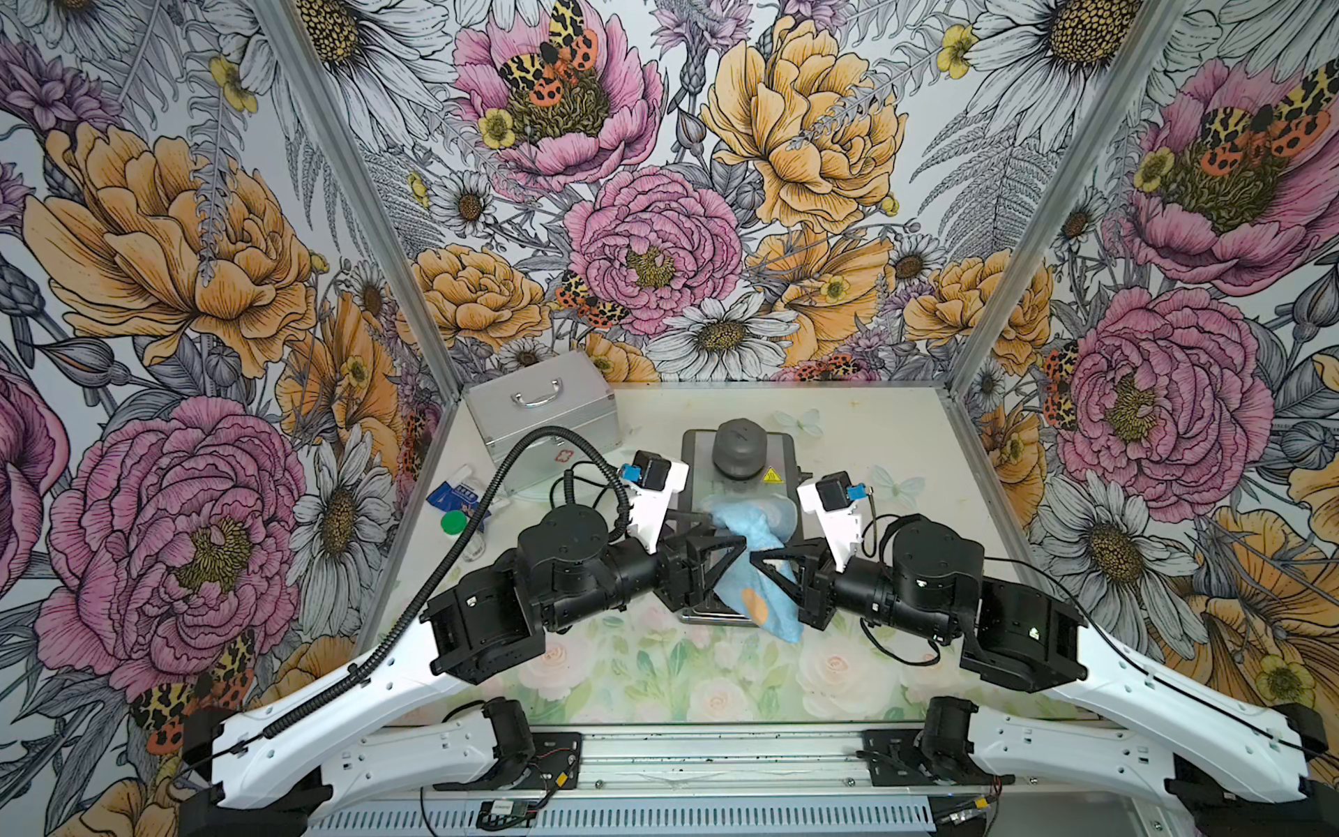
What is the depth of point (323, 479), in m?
0.826
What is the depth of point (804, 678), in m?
0.832
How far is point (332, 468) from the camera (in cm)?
84.8
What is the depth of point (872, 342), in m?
1.193
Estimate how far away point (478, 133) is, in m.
0.854
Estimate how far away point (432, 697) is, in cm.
44.0
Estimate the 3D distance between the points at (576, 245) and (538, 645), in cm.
77.7
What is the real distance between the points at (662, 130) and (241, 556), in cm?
85.4
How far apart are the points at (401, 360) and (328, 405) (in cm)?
23.5
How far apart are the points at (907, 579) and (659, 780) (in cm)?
52.1
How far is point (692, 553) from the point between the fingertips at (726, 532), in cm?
9.2
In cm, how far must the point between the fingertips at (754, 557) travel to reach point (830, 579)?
10.9
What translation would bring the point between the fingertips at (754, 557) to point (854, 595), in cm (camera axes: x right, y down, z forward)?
8.7, 1.7, -8.5
